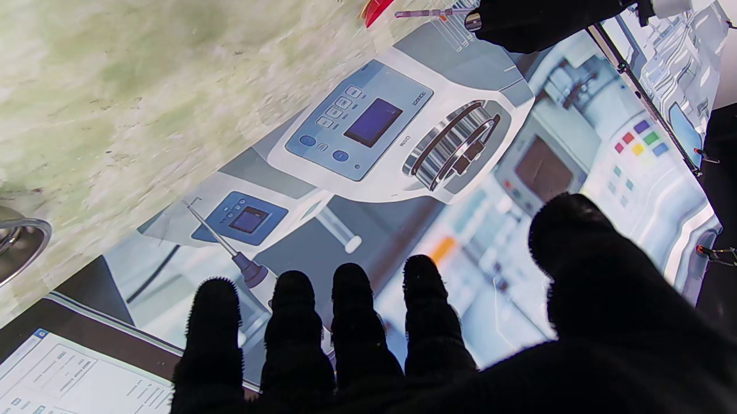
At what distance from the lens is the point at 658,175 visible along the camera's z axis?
1.049m

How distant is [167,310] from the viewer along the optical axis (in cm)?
48.6

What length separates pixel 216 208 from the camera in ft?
1.753

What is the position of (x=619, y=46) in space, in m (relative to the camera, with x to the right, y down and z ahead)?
(1.063, -0.681, 1.305)

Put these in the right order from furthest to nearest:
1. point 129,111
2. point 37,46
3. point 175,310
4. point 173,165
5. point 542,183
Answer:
point 542,183, point 175,310, point 173,165, point 129,111, point 37,46

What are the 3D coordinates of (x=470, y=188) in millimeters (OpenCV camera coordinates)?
(240, -46, 729)

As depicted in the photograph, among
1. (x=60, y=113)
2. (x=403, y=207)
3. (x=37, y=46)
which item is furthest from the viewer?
(x=403, y=207)

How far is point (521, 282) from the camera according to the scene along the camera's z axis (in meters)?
0.721

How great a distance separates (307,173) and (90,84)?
432mm

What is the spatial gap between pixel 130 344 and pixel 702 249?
1.609 metres

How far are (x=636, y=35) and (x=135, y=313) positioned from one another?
79.90 inches

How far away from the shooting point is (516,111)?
864 millimetres

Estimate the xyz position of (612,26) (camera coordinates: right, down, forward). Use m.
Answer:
(1.045, -0.775, 1.319)

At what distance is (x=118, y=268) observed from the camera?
476 millimetres

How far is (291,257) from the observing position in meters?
0.556

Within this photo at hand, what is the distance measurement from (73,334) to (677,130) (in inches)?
80.76

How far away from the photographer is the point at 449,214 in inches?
27.09

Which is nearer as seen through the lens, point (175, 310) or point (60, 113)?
point (60, 113)

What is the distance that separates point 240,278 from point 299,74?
33.8 cm

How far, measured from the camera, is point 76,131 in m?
0.192

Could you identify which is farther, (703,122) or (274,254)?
(703,122)

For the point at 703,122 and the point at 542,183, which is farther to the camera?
the point at 703,122

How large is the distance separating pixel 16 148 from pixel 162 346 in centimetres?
41.1
